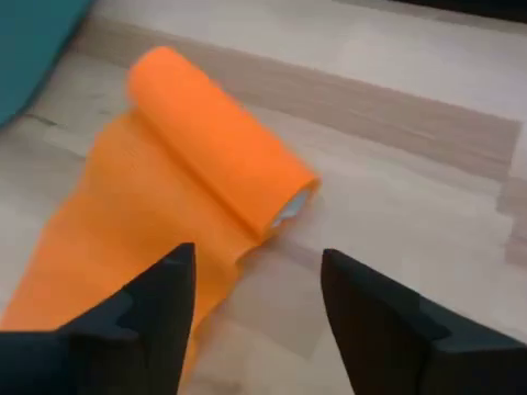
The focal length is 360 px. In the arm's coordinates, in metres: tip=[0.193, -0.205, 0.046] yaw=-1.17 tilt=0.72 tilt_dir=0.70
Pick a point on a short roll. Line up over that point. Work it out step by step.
Short roll: pixel (221, 138)
Where the gripper would land: (281, 278)
Error right in the image ≈ -0.020 m
Error up in the image ≈ 0.056 m
Image right, in the arm's axes = (cos(yaw), sin(yaw)) = (cos(-1.17), sin(-1.17)) = (0.390, -0.921)
Image up, in the arm's axes = (-sin(yaw), cos(yaw)) = (0.921, 0.390)
Move = error right · image right + error up · image up = -0.020 · (0.390, -0.921) + 0.056 · (0.921, 0.390) = (0.044, 0.040) m
Target = tip + move = (0.193, -0.205) + (0.044, 0.040) = (0.237, -0.165) m
Distance to move = √(0.044² + 0.040²) = 0.059 m
Lined up already (within 0.02 m)? 0.059 ≥ 0.02, so no
